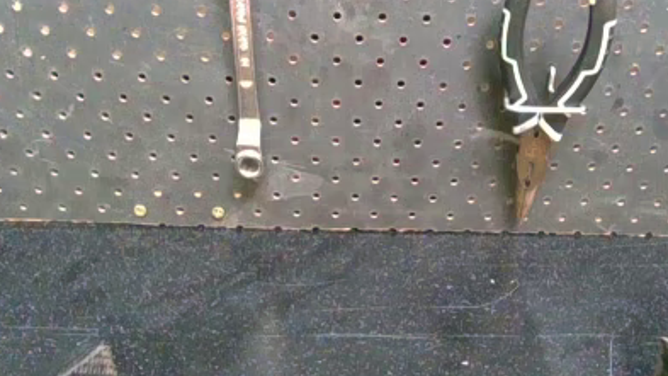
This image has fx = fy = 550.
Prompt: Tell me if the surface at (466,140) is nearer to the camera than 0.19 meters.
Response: No.

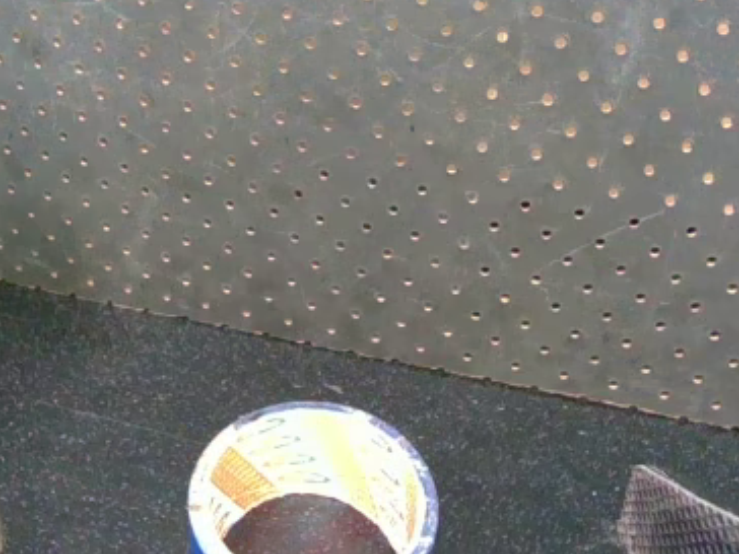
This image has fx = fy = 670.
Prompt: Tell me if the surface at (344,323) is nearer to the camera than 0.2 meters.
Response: No.

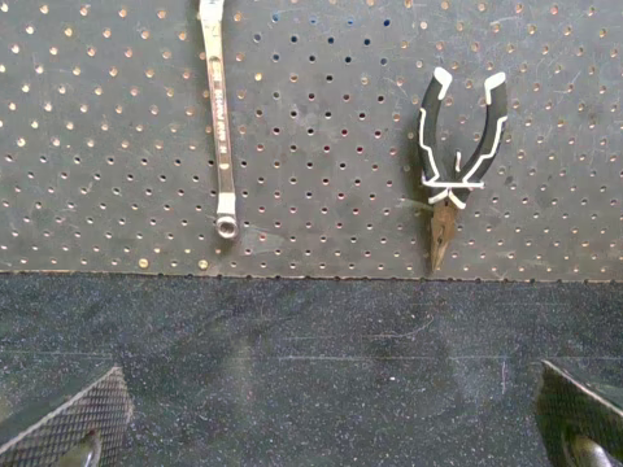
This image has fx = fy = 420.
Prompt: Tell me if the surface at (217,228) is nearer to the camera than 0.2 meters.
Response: No.

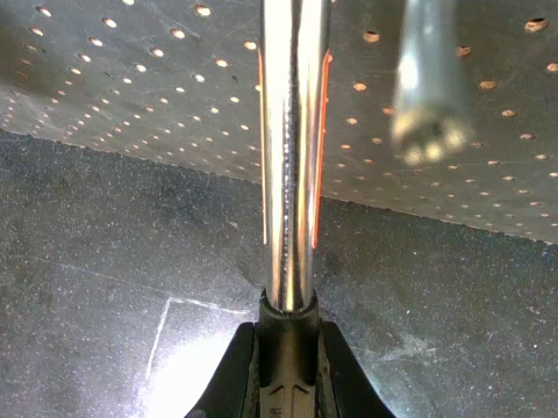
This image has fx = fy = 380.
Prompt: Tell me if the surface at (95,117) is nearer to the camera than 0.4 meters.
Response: Yes.

